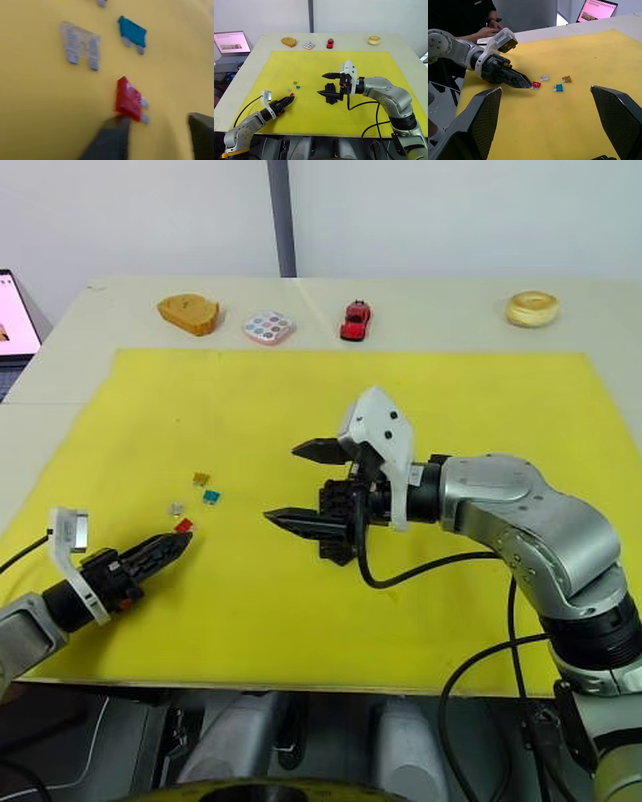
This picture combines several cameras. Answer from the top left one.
| the grey fuse near <80, 44> distance to camera (millimeters) | 117 |
| the teal fuse near <132, 32> width estimate (millimeters) | 19 |
| the teal fuse near <132, 32> camera range (millimeters) | 143 |
| 3D dist the grey fuse near <80, 44> to the teal fuse near <132, 32> (millimeters) | 39 |
